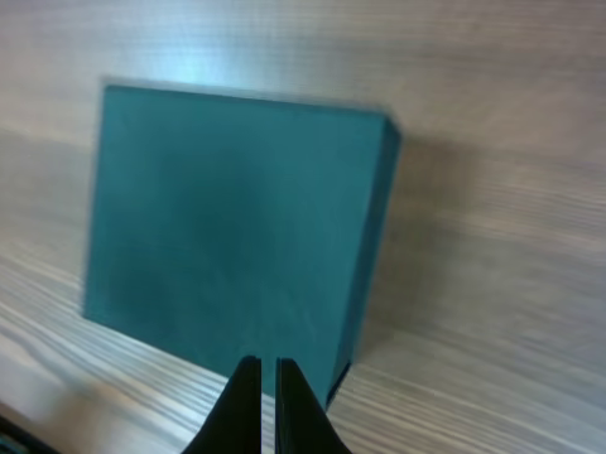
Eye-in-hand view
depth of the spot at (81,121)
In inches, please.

about 15.5 in

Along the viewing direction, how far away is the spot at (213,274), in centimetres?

about 26.5 cm

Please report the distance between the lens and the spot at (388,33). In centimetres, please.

about 29.7 cm

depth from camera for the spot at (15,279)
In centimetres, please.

about 44.3 cm

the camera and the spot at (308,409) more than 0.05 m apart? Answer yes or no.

yes

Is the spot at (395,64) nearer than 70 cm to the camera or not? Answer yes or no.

yes

